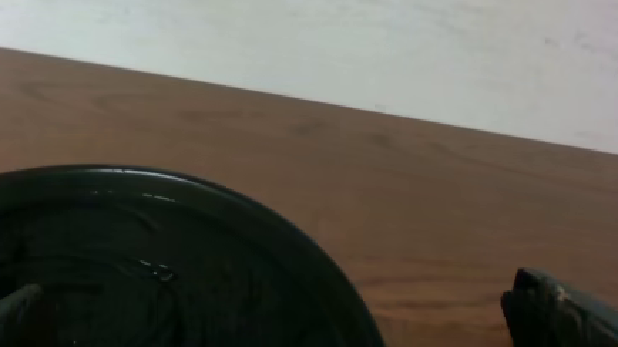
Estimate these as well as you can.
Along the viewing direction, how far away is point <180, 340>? 0.282 metres
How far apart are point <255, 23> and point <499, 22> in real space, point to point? 0.303 metres
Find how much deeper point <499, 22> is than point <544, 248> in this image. 0.134 metres
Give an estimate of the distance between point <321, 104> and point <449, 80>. 0.172 metres
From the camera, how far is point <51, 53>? 0.615 metres
